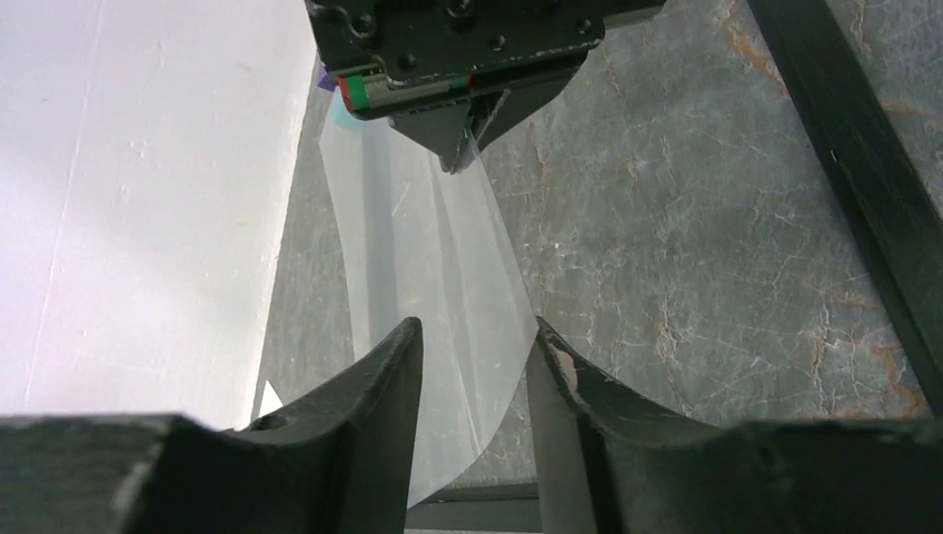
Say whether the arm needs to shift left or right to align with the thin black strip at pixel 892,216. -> right
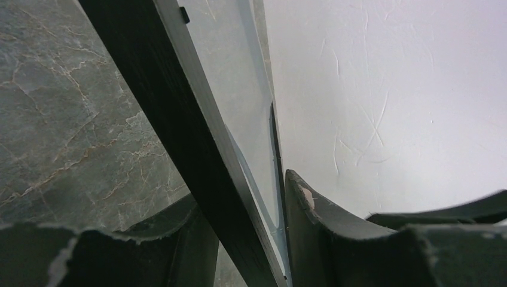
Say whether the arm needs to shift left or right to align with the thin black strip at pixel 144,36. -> left
